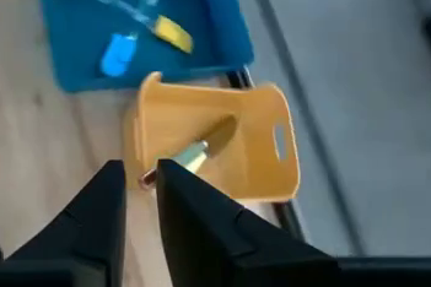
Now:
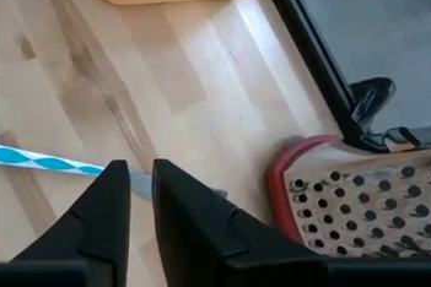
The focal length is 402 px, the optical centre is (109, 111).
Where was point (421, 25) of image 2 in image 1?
out of view
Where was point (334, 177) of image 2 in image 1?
out of view
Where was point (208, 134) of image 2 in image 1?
out of view
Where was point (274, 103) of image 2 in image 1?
out of view
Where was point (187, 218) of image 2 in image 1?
on the gripper
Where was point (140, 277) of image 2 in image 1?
out of view
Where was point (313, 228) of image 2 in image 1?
out of view
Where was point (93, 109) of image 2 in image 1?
hidden
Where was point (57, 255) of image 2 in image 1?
on the gripper
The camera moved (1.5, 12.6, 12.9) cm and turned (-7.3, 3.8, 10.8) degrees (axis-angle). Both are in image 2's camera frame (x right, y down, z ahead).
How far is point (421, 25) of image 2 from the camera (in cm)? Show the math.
Match in image 1: out of view, so can't triangulate
Estimated depth ≈ 204.0 cm
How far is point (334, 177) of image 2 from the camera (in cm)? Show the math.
Match in image 1: out of view, so can't triangulate
Estimated depth ≈ 30.8 cm
